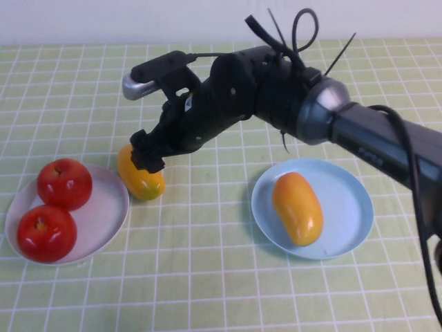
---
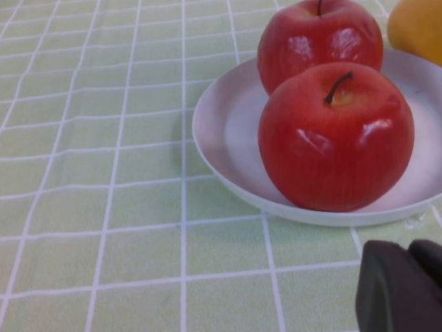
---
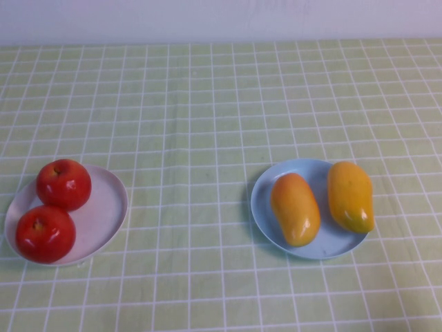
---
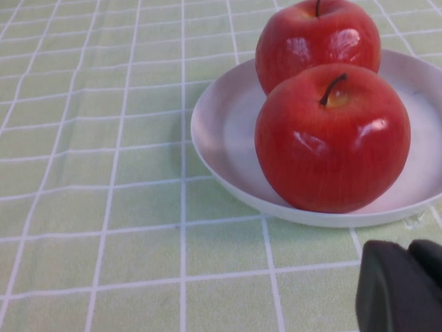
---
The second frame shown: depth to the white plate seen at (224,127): 34.5 centimeters
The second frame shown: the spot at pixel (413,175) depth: 29.3 centimeters
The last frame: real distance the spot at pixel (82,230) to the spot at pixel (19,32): 30.9 centimeters
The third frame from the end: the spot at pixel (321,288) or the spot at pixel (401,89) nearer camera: the spot at pixel (321,288)
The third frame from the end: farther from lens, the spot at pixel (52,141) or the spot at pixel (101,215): the spot at pixel (52,141)
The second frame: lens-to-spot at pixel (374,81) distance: 24.7 centimeters
